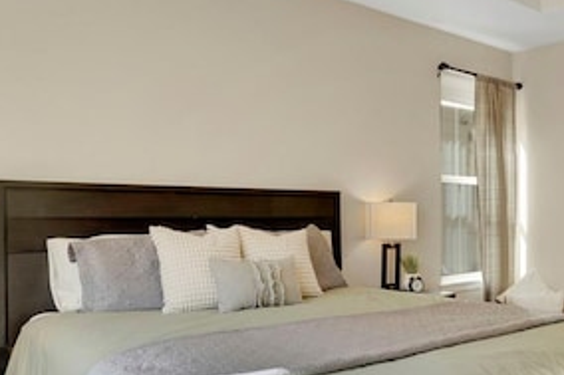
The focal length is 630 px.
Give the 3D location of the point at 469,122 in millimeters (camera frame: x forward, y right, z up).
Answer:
(5255, 1628, 565)

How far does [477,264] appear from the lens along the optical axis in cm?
524

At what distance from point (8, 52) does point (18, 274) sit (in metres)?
1.06

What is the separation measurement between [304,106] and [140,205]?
1.35 m

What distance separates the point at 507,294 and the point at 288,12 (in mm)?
2915

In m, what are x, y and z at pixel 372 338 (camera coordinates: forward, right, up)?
(2.12, 0.32, -0.52)

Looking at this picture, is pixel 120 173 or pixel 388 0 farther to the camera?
pixel 388 0

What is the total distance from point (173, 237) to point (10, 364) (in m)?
0.88

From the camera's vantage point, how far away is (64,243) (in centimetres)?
312

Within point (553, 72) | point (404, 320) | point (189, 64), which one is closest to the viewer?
point (404, 320)

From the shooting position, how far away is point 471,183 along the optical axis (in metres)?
5.25

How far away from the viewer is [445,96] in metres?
5.11

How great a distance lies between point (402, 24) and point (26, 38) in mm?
2693

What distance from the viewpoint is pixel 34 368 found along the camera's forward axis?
2568mm

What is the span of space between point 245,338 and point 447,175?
335 cm

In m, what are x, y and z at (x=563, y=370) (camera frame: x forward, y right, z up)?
(1.91, 0.91, -0.59)

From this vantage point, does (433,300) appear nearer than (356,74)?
Yes

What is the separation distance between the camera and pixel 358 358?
5.96 feet

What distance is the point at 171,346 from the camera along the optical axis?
2.09 meters

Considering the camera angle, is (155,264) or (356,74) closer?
(155,264)

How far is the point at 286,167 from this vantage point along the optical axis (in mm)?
4127

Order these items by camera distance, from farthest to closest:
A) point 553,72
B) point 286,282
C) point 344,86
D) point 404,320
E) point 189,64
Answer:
1. point 553,72
2. point 344,86
3. point 189,64
4. point 286,282
5. point 404,320

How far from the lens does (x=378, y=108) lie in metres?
4.63
